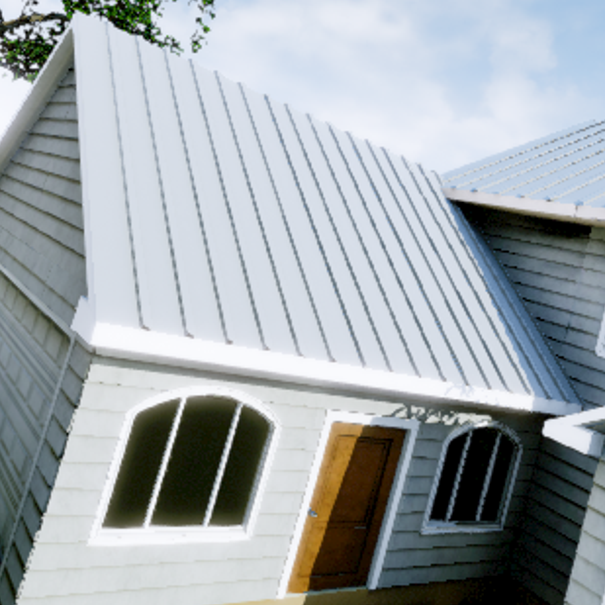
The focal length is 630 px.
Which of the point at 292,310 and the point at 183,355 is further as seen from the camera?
the point at 292,310

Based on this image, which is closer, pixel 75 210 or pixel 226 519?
pixel 75 210

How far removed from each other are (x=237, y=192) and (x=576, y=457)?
6.83 meters

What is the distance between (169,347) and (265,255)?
2.03 metres

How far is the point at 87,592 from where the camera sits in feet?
21.3

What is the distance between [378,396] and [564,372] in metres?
4.06

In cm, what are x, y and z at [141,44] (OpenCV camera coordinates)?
(-225, -361, 806)

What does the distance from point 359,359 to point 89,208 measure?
350 centimetres

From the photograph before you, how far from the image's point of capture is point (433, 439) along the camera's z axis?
9.48m

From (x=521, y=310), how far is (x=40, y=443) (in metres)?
8.27

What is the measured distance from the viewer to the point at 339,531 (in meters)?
8.76

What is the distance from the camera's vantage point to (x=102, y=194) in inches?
239

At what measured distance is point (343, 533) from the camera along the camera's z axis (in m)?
8.82

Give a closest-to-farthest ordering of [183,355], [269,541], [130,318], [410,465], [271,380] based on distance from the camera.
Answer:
[130,318] → [183,355] → [271,380] → [269,541] → [410,465]

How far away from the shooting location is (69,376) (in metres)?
6.13

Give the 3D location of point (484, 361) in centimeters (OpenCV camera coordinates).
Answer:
(248, 71, 953)

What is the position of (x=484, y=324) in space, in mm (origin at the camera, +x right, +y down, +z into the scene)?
(2695, 212, 10231)

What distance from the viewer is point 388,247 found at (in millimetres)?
9471

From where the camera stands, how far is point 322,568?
8708mm

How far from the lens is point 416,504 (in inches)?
375

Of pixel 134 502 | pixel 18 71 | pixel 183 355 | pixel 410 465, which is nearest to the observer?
pixel 183 355

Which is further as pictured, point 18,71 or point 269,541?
point 18,71

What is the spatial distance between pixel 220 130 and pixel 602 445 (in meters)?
5.73
